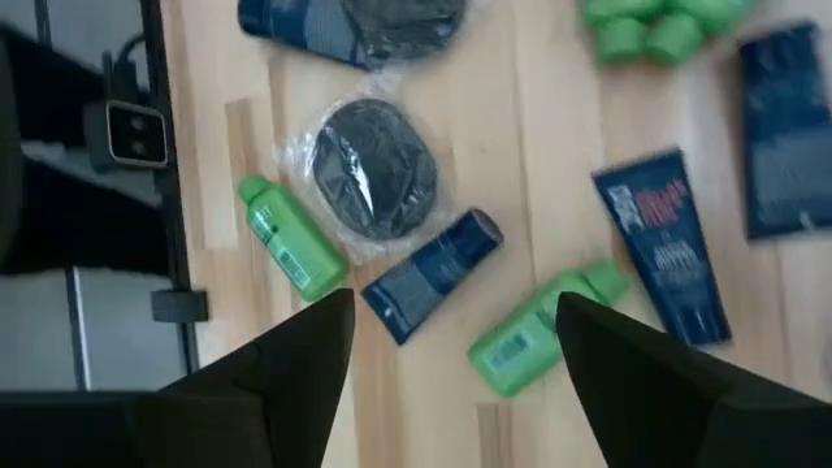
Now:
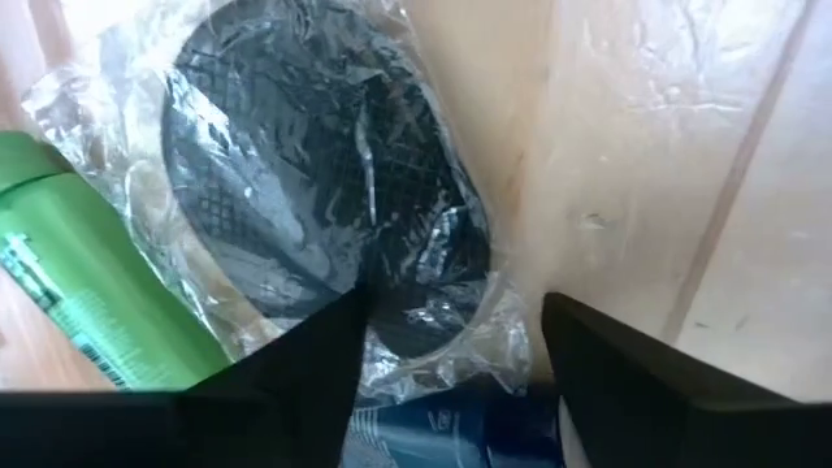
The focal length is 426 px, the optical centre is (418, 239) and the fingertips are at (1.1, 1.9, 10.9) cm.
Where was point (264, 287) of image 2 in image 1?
[347, 212]
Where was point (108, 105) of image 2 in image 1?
[296, 153]
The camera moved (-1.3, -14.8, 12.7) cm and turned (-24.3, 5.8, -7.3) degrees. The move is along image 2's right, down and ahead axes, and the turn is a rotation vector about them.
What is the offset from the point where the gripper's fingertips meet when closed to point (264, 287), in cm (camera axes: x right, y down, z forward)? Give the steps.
In image 1: (347, 212)
Lens distortion: small
With the camera's turn undone = (347, 212) rotated by (24.3, -5.8, 7.3) degrees = (306, -4)
Shift in y = -4 - 287 = -291 px
Pixels from centre = -4 - 239 = -243 px
Depth = (focal length * move down - pixels from centre * move ahead) / shift = (426 * (-14.8) - (-243) * 12.7) / (-291) = (-6304.8 - (-3086.1)) / (-291) = -3218.7 / (-291) = 11.1 cm
Right of the camera = (x - centre x) * depth / focal length = (264 - 418) * 11.1 / 426 = -4.0 cm
Down from the camera = (y - centre y) * depth / focal length = (287 - 239) * 11.1 / 426 = 1.3 cm
From the fingertips = (right, down, depth) - fingertips = (-4.0, 1.3, 11.1) - (1.1, 1.9, 10.9) = (-5.1, -0.6, 0.2) cm
Would the fingertips close on that exact spot? no
